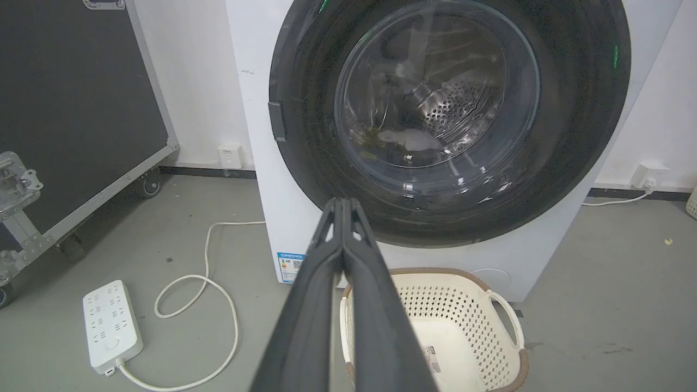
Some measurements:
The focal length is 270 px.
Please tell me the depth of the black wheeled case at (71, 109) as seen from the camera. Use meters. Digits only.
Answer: 0.687
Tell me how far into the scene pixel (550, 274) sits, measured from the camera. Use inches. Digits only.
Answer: 28.9
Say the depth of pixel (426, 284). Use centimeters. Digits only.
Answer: 58.1
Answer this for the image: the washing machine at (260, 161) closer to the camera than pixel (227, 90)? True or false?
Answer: True.
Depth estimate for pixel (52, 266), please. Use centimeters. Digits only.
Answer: 77.2
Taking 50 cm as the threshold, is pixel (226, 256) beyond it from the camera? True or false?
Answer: True.
